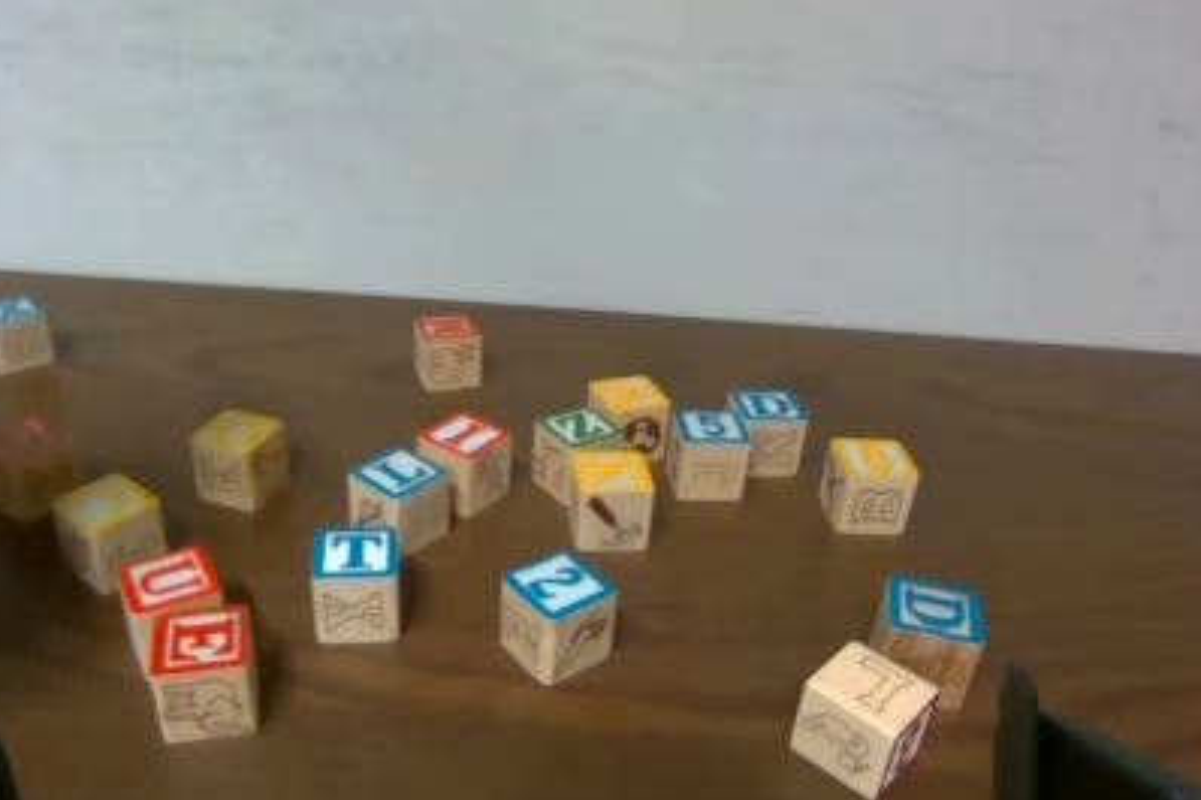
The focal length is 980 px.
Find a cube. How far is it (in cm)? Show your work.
Location: (924, 638)
Edge pixels: (877, 625), (979, 654)
Span in pixels = sqrt((979 - 877)**2 + (654 - 625)**2) = 106 px
Actual span ~ 3.4 cm
Distance = focal length * actual span / span in pixels = 980 * 3.4 / 106 = 31.4 cm
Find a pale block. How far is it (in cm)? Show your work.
Location: (463, 445)
Edge pixels: (449, 419), (497, 499)
Span in pixels = sqrt((497 - 449)**2 + (499 - 419)**2) = 93 px
Actual span ~ 4.0 cm
Distance = focal length * actual span / span in pixels = 980 * 4.0 / 93 = 42.2 cm
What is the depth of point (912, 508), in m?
0.44
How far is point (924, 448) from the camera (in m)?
0.48
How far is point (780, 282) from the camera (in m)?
0.60
